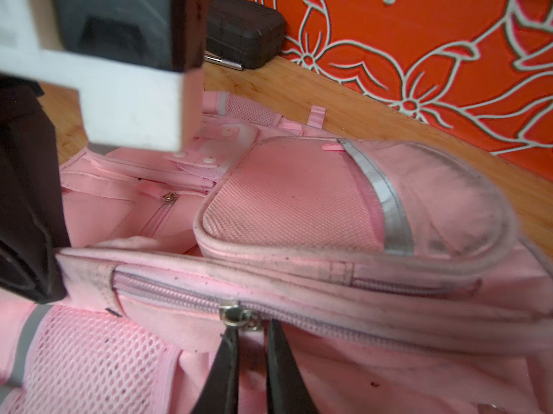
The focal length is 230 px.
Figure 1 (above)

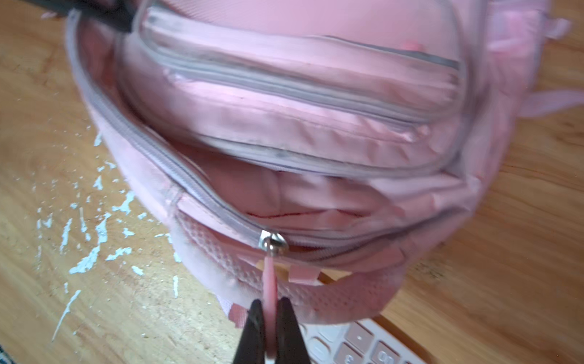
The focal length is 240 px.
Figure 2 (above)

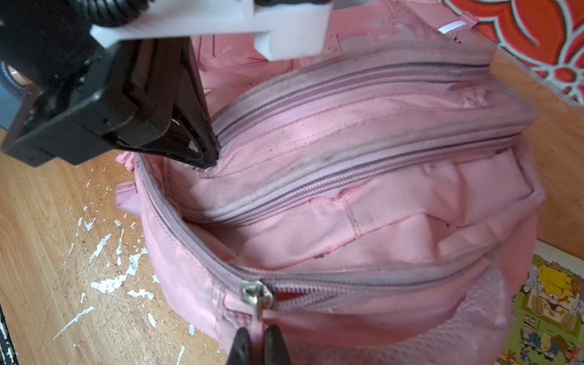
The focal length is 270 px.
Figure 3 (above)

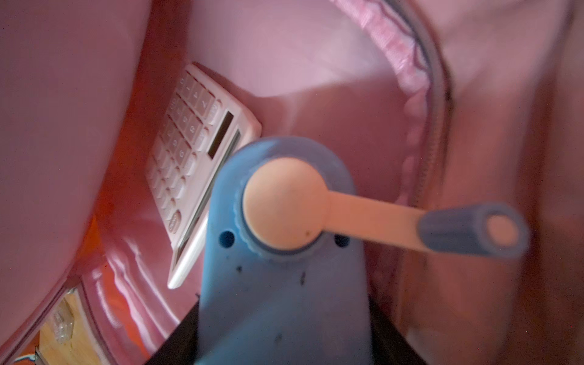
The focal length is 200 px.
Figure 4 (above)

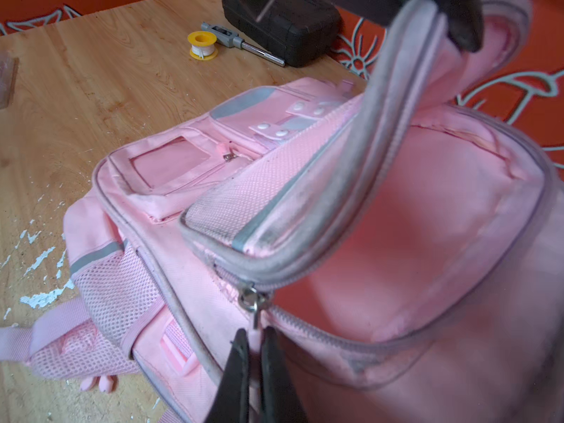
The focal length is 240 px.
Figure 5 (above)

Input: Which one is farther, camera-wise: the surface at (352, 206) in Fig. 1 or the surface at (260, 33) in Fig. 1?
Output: surface at (260, 33) in Fig. 1
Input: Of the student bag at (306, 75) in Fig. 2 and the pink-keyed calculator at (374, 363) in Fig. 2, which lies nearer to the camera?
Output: student bag
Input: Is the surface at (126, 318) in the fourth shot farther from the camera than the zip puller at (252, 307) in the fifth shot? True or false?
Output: true
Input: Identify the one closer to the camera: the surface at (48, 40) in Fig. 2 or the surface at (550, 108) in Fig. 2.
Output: surface at (550, 108) in Fig. 2
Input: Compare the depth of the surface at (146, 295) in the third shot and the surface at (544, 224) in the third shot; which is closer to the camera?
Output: surface at (146, 295) in the third shot
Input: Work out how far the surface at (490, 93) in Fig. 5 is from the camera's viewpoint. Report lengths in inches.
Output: 15.6
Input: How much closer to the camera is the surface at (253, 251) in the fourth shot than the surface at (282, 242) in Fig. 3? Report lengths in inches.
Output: 2.7
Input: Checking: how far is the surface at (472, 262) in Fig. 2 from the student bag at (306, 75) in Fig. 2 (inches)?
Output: 7.8
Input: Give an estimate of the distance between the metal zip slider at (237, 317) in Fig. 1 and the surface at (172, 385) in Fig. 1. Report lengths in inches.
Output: 1.9
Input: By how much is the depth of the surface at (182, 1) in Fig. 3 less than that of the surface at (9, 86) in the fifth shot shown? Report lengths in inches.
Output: 10.5
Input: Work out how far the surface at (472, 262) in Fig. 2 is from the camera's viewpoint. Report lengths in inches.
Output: 8.6
